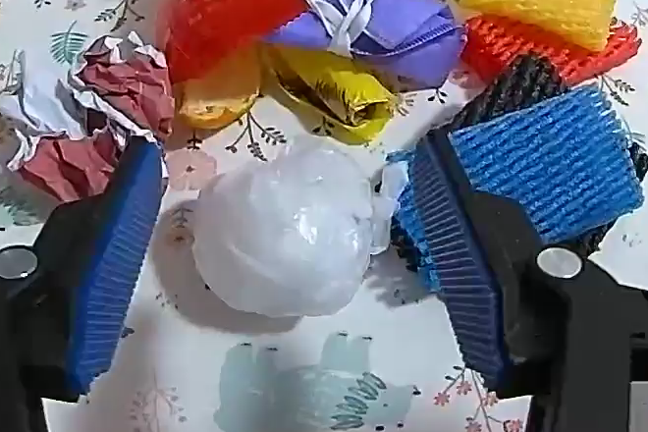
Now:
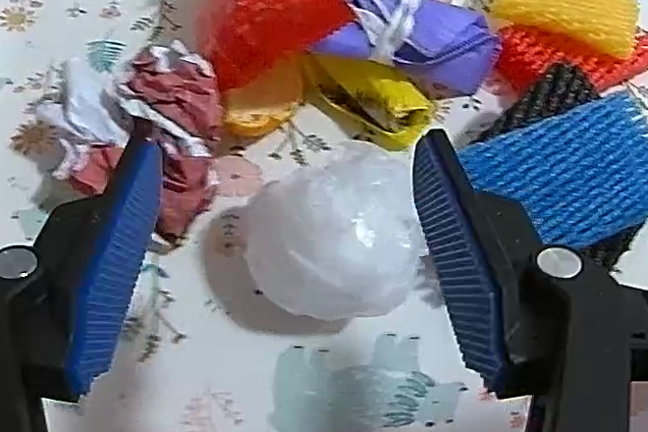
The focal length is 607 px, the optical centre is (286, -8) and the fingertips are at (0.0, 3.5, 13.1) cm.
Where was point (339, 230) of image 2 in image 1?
[282, 226]
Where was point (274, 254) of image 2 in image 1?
[217, 249]
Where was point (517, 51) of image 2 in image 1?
[485, 42]
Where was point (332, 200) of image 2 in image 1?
[275, 195]
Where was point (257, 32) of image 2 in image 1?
[209, 23]
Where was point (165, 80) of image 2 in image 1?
[117, 71]
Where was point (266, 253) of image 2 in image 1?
[210, 248]
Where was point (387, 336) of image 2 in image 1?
[338, 335]
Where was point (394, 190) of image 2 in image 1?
[339, 186]
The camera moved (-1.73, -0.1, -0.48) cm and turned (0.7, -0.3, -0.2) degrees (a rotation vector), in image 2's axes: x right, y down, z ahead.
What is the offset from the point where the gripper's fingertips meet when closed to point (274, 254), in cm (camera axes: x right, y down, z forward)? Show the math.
Match in image 1: (217, 249)
Lens distortion: too large to triangulate
Depth by eye ≈ 18.1 cm
Right of the camera ≈ -0.4 cm
Down from the camera ≈ 8.4 cm
Offset = (right, down, depth) - fingertips = (-0.4, 8.4, 18.1) - (0.0, 3.5, 13.1) = (-0.4, 4.9, 5.0) cm
Between the fingers? no
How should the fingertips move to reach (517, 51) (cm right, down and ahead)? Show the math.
Match in image 1: (485, 42)
Lens distortion: too large to triangulate
Depth by eye ≈ 27.8 cm
Right of the camera ≈ 11.2 cm
Down from the camera ≈ 2.9 cm
Offset = (right, down, depth) - fingertips = (11.2, 2.9, 27.8) - (0.0, 3.5, 13.1) = (11.2, -0.6, 14.7) cm
Between the fingers? no
